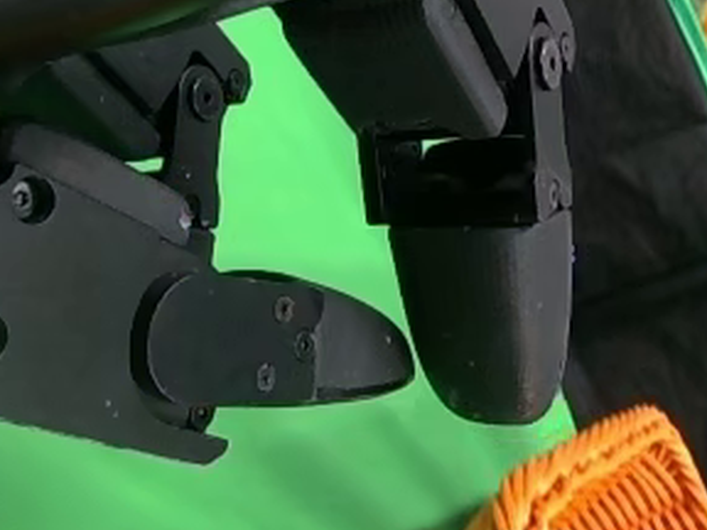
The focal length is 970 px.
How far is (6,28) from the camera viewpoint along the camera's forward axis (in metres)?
0.069

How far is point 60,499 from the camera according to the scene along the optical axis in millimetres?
238

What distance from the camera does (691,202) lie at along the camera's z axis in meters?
0.822

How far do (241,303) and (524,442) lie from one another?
33.8cm

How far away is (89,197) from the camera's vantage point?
0.112m

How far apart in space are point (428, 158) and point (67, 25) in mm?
81

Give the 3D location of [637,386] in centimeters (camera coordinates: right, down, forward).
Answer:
(25.2, 10.7, 84.6)

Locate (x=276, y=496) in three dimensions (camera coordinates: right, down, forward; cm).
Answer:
(-2.3, 7.0, 29.9)

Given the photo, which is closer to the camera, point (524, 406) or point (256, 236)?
point (524, 406)

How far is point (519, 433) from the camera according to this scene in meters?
0.448

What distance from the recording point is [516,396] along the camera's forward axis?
5.97 inches

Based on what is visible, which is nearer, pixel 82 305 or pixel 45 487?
pixel 82 305

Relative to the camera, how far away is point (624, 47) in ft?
2.763

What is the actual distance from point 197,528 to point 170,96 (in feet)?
0.515

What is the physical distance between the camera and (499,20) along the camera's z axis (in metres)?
0.127

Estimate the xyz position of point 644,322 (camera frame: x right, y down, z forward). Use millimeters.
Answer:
(258, 51, 842)

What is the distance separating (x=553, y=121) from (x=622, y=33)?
0.754 m

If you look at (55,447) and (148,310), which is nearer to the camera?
(148,310)

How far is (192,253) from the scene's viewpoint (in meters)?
0.128

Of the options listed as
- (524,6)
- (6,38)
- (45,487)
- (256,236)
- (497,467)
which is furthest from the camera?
(497,467)

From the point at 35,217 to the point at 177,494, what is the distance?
6.91 inches

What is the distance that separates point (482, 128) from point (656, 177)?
747 mm

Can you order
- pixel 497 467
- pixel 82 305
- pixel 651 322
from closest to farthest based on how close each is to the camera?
pixel 82 305 < pixel 497 467 < pixel 651 322
